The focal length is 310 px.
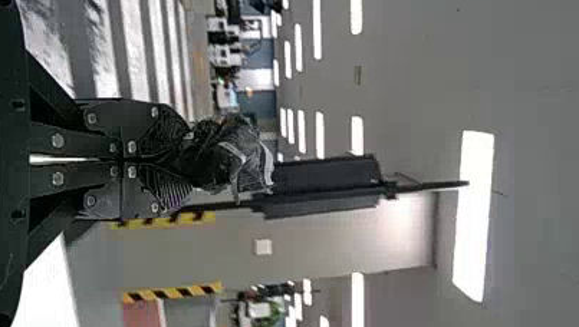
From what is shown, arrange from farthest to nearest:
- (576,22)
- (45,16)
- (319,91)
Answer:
(319,91), (45,16), (576,22)

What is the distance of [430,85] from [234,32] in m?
6.936

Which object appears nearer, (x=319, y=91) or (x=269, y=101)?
(x=319, y=91)

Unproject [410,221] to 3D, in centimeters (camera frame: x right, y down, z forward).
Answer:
(99.4, 47.9, 255.9)

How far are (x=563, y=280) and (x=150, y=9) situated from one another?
4.438 metres

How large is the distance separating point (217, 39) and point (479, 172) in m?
7.598

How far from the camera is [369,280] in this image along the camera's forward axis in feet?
13.824

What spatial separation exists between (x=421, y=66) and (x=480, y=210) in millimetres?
1305

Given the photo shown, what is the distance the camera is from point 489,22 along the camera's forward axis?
6.258 feet

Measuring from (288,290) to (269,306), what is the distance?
2.044 ft

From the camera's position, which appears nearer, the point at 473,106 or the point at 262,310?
the point at 473,106

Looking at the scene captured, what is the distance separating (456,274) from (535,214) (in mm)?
898

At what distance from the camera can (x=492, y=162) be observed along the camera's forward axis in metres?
1.956

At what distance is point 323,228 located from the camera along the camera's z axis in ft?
8.089

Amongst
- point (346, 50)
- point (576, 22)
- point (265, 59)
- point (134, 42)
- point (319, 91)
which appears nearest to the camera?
point (576, 22)

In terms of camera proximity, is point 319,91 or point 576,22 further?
point 319,91

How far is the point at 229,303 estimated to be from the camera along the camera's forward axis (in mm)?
7830

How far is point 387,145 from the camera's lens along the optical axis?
3440 millimetres

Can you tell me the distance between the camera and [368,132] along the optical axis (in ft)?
12.855

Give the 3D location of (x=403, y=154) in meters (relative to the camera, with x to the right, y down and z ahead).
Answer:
(1.135, -0.095, 3.101)

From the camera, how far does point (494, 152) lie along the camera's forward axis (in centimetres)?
193.8

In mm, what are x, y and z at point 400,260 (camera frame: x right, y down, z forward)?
(924, 811, 2597)

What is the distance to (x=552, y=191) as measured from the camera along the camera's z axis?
5.202 ft
